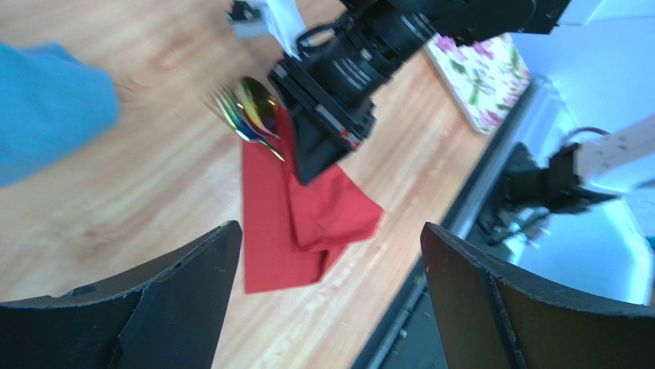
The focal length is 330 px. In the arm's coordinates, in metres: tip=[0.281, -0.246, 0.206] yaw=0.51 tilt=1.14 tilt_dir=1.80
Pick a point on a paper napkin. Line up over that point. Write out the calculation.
Paper napkin: at (308, 223)
Where the gripper would land: (225, 239)
Gap right in the image ≈ 0.087 m
Gap up in the image ≈ 0.019 m
Image right, in the arm's axes = (cos(yaw), sin(yaw)) = (cos(0.51), sin(0.51)) = (0.873, 0.488)
Image up, in the arm's axes = (-sin(yaw), cos(yaw)) = (-0.488, 0.873)
Move = gap right · image right + gap up · image up = 0.087 · (0.873, 0.488) + 0.019 · (-0.488, 0.873) = (0.067, 0.059) m
Goal = tip + move = (0.281, -0.246) + (0.067, 0.059) = (0.348, -0.187) m
Distance to move = √(0.067² + 0.059²) = 0.089 m
Lined up before the move (within 0.02 m)? 0.089 ≥ 0.02, so no
